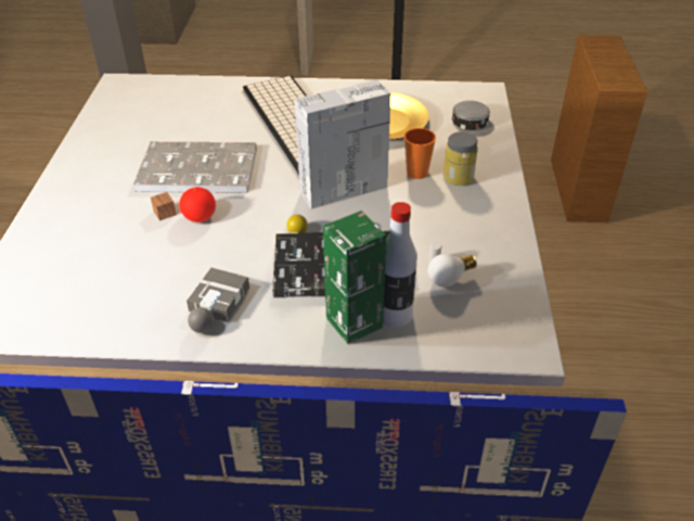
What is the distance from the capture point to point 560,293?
2607 mm

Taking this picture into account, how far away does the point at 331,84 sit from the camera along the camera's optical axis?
72.90 inches

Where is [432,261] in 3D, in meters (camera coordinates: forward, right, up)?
(1.294, 0.149, -0.001)

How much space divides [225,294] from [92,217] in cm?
38.6

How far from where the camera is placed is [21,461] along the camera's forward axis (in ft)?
3.463

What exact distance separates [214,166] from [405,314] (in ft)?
1.895

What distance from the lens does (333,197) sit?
1.482 metres

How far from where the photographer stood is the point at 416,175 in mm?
1543

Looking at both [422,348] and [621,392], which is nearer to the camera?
[422,348]

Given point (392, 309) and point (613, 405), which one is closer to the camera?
point (613, 405)

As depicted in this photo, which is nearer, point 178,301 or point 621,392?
point 178,301

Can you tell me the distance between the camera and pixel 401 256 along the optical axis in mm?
1141

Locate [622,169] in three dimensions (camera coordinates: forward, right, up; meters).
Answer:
(2.722, 1.019, 0.334)

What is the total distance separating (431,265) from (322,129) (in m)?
0.326

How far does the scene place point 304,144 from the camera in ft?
4.584

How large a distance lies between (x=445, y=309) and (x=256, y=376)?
47.13 inches

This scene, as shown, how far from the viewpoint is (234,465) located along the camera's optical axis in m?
1.030
